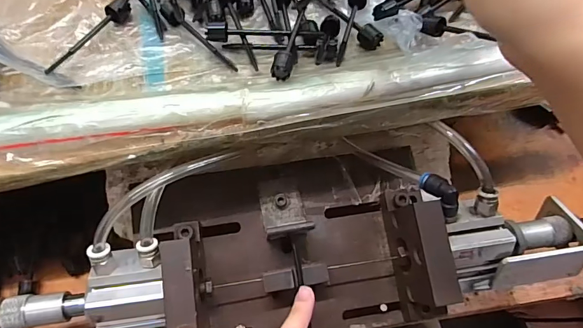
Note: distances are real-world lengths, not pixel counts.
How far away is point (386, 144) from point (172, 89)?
199 mm

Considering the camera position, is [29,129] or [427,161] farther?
[427,161]

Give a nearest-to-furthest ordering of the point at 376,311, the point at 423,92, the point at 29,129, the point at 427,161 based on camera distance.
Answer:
the point at 29,129, the point at 423,92, the point at 376,311, the point at 427,161

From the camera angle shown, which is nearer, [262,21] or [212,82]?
[212,82]

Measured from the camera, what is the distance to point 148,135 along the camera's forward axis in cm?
26.5

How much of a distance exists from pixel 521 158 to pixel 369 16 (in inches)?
9.28

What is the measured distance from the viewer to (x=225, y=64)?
0.301 metres

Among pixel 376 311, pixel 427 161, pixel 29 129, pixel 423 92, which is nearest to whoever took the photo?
pixel 29 129

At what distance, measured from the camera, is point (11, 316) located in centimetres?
26.9

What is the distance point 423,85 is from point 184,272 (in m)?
0.209

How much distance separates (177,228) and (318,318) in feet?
0.439

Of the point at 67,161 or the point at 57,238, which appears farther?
the point at 57,238

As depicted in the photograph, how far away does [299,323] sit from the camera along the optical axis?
0.263 metres

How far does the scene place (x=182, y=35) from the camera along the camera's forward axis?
322mm

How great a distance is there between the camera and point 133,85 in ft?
0.962

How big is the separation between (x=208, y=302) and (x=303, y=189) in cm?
12.2

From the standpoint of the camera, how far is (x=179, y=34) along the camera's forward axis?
0.323m

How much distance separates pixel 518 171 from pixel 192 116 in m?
0.345

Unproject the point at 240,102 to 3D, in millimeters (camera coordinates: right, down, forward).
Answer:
(-34, -40, 267)

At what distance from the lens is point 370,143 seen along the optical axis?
0.378m

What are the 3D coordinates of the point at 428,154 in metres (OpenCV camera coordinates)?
(0.131, -0.009, 0.388)

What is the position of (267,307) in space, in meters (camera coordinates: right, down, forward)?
(-0.020, 0.117, 0.322)

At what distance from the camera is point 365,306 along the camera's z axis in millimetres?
330
